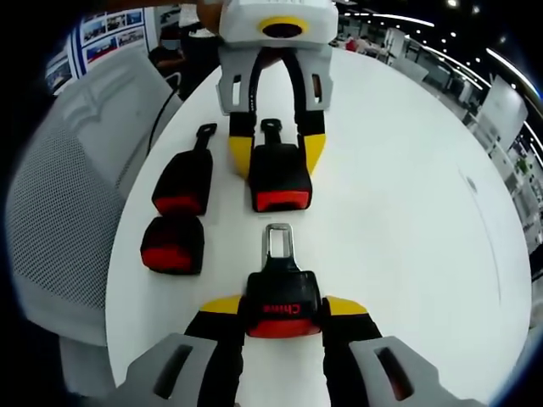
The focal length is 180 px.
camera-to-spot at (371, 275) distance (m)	0.139
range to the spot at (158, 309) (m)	0.115
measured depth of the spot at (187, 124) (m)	0.246
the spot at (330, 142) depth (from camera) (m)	0.227
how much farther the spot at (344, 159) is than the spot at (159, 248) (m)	0.096
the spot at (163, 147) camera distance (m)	0.216
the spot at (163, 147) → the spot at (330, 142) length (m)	0.240
